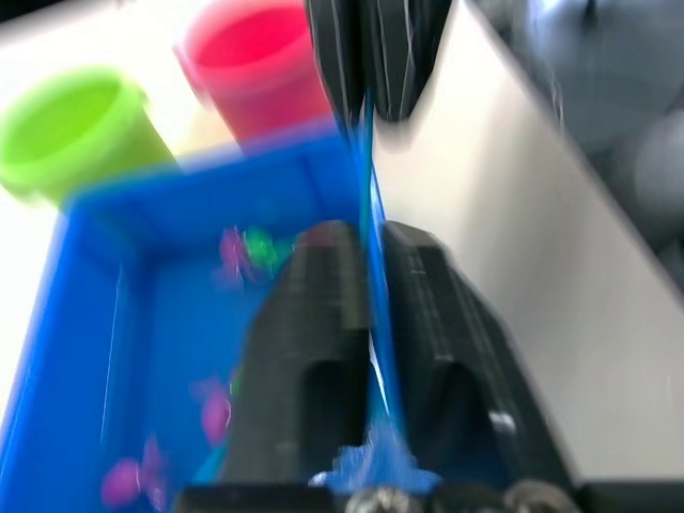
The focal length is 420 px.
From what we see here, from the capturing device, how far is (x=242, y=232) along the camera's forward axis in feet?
0.941

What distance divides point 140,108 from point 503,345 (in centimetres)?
32.2

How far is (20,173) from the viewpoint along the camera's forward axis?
0.952 feet

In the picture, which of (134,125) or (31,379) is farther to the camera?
(134,125)

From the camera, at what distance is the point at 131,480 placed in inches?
8.62

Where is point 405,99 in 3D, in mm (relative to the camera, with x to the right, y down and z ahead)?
(15, -34, 93)

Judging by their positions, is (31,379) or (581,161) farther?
(581,161)

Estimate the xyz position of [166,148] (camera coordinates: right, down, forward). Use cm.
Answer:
(-13.3, -8.1, 32.3)

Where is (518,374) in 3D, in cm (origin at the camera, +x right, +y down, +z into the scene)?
(2.6, 1.8, 6.0)

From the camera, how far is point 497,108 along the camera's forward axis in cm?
36.3

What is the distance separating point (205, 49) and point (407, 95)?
0.294 m

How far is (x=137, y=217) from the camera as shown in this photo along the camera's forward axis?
280 mm

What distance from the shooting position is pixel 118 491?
0.213m

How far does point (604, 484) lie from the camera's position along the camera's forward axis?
0.052 m

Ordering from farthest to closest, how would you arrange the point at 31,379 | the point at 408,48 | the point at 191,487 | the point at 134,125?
the point at 134,125
the point at 31,379
the point at 408,48
the point at 191,487

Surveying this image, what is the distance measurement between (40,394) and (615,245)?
1.097 feet

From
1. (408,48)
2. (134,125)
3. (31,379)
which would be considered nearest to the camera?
(408,48)

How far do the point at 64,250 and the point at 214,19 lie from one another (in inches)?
8.60

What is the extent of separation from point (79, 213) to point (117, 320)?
71 millimetres

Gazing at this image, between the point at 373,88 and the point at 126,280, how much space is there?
0.801 feet

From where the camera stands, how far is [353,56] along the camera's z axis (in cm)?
9.6

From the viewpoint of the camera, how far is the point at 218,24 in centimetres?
33.7

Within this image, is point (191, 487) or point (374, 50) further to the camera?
point (374, 50)
